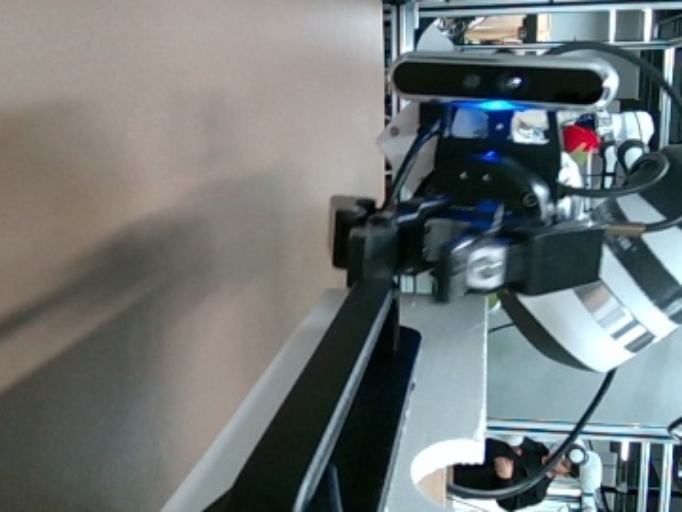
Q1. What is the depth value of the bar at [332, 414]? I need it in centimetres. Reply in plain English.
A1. The distance from the camera to the bar at [332, 414] is 15.8 centimetres.

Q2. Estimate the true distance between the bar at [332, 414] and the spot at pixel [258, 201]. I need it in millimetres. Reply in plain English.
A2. The actual distance between the bar at [332, 414] and the spot at pixel [258, 201] is close to 510 millimetres.

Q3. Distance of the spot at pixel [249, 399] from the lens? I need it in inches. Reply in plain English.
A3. In this image, the depth of the spot at pixel [249, 399] is roughly 9.0 inches.

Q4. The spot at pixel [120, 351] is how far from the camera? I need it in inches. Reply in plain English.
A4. The distance between the lens and the spot at pixel [120, 351] is 16.2 inches.

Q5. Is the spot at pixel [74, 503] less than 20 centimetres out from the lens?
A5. No.

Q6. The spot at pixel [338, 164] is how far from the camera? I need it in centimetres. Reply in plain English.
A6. The distance between the lens and the spot at pixel [338, 164] is 101.1 centimetres.

